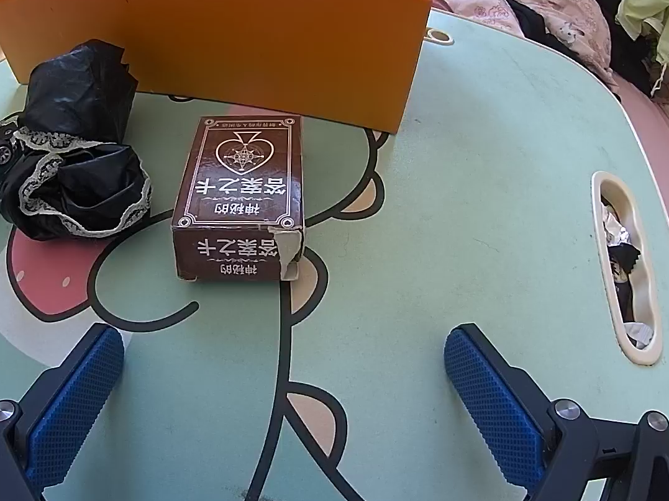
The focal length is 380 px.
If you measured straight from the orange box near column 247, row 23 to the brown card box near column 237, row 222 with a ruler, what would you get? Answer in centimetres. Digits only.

8.0

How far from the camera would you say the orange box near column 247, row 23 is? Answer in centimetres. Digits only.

13.3

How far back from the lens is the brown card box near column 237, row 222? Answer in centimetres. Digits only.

11.0

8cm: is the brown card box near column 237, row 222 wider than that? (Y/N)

N

